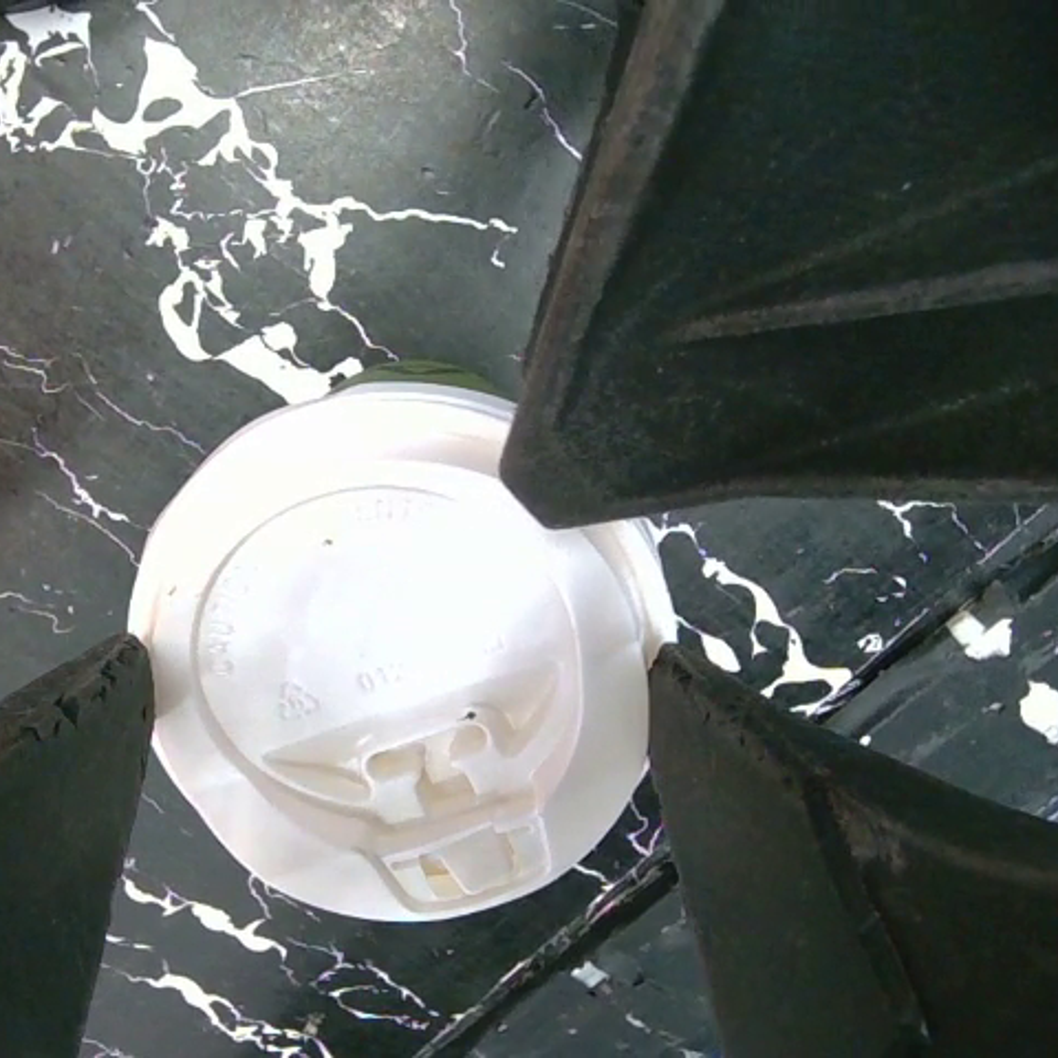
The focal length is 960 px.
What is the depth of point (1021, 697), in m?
0.278
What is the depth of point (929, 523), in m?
0.257
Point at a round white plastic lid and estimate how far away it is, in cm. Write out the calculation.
Location: (406, 640)
Opposite edges: (197, 473), (600, 836)
Apparent size = sqrt((600 - 197)**2 + (836 - 473)**2) = 542 px
Actual size ~ 8.4 cm
Depth = focal length * actual size / apparent size = 960 * 8.4 / 542 = 14.9 cm
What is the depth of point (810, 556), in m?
0.261
